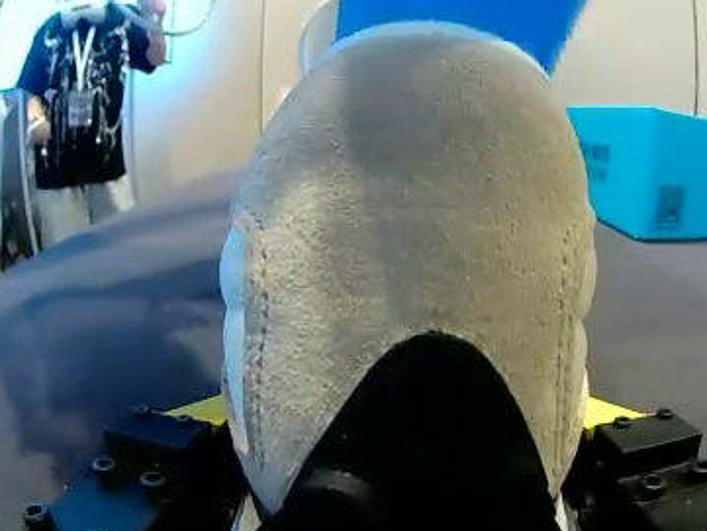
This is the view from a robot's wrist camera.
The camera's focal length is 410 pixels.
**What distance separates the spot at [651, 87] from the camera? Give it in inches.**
It's roughly 55.4 inches from the lens.

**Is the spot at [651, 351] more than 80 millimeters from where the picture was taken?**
yes

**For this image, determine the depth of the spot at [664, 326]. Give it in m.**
0.196 meters.

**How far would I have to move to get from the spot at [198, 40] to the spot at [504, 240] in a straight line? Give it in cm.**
Looks like 210.6 centimeters.

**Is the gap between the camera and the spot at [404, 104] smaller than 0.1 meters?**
yes

